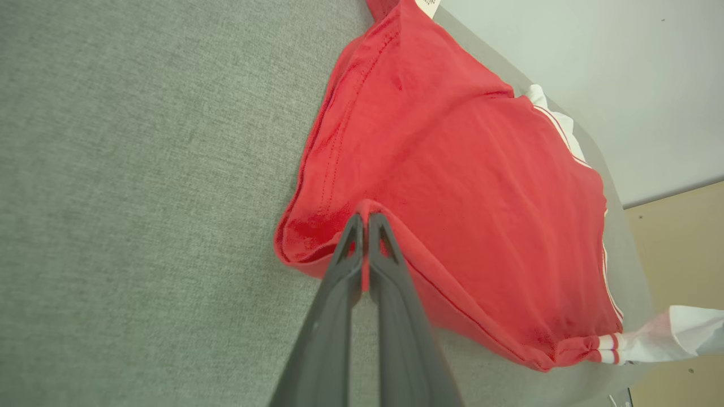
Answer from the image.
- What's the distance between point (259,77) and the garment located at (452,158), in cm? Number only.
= 17
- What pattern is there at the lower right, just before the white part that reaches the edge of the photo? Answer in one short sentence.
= There are narrow red and white bands.
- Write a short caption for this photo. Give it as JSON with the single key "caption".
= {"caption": "A gripper over a red garment with white trim, lying on a grey-green surface"}
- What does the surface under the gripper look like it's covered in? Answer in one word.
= Fabric
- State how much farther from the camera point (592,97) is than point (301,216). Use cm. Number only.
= 54
